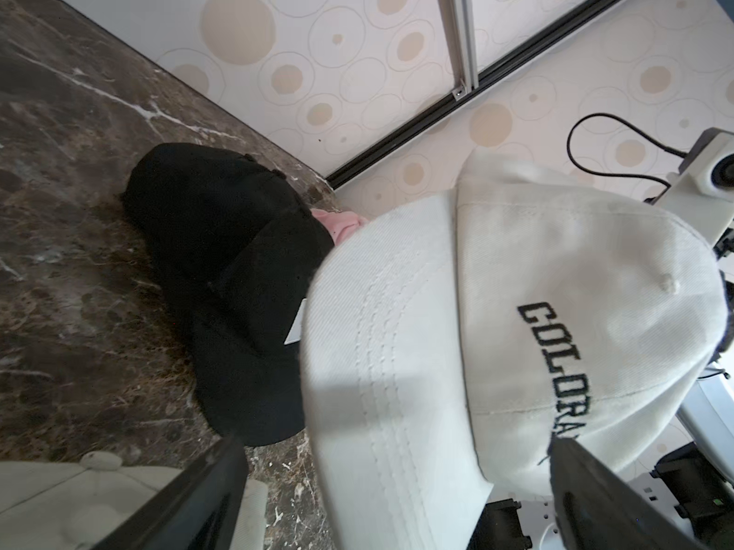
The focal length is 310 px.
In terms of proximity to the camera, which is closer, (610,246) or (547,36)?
(610,246)

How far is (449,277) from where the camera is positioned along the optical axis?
0.143 metres

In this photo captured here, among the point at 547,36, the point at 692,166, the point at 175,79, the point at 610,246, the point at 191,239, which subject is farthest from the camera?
the point at 547,36

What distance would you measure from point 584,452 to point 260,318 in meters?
0.256

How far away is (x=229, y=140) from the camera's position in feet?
1.670

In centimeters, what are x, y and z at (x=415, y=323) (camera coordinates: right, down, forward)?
(2.0, 1.8, 12.2)

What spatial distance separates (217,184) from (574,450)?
312 mm

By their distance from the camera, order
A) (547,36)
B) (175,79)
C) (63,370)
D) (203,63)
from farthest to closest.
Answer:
1. (547,36)
2. (203,63)
3. (175,79)
4. (63,370)

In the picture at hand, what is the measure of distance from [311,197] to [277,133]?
14.3 centimetres

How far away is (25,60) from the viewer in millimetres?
288

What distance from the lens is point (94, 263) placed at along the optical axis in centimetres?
26.0

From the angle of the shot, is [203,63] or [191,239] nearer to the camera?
[191,239]

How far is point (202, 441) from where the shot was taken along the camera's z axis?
0.267m

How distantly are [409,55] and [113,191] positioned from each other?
0.572 meters

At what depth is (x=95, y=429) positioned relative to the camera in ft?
0.705

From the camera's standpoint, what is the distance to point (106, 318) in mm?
250

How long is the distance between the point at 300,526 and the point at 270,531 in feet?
0.121

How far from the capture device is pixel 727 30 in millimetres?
585

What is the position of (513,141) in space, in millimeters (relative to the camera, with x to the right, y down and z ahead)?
(363, -308, 741)

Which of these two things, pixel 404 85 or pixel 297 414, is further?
pixel 404 85

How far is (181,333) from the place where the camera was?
0.949 feet

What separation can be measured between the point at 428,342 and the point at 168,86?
49.4cm

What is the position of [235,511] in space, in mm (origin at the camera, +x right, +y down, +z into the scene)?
(-37, 64, 94)
